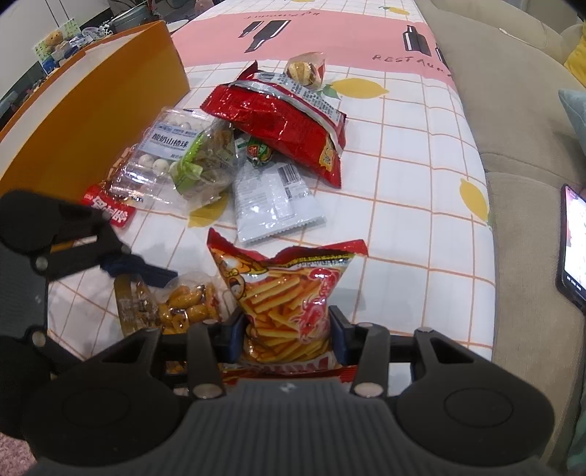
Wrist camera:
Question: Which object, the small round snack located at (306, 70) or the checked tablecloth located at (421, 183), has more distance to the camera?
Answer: The small round snack

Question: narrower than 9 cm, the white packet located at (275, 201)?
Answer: Yes

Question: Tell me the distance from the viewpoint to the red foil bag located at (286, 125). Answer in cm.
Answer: 21.0 cm

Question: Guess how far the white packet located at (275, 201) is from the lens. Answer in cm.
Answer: 22.4 cm

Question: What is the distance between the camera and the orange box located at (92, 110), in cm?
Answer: 20.9 cm

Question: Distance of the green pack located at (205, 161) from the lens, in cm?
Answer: 21.3 cm

